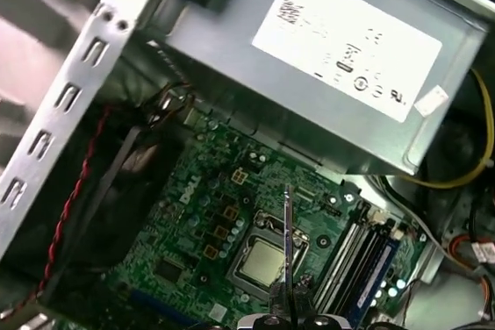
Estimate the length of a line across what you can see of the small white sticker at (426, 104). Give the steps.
Real size ≈ 1.5 cm
Endpoints: (418, 112), (443, 91)
Apparent size = √((443 − 418)² + (112 − 91)²) = 33 px
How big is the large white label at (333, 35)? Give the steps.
Real size ≈ 7.8 cm
Endpoints: (272, 4), (423, 83)
Apparent size = √((423 − 272)² + (83 − 4)²) = 170 px
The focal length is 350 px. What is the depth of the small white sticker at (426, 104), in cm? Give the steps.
Depth = focal length × real size ÷ apparent size = 350 × 1.5 ÷ 33 = 15.9 cm
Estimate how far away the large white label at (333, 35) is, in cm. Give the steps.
Depth = focal length × real size ÷ apparent size = 350 × 7.8 ÷ 170 = 16.1 cm
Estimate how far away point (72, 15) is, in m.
0.31
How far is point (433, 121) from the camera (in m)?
0.16
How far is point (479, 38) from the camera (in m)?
0.16
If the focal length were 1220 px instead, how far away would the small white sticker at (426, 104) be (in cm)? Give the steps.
Depth = focal length × real size ÷ apparent size = 1220 × 1.5 ÷ 33 = 55.5 cm
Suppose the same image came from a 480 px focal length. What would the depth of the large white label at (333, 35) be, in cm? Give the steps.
Depth = focal length × real size ÷ apparent size = 480 × 7.8 ÷ 170 = 22.0 cm
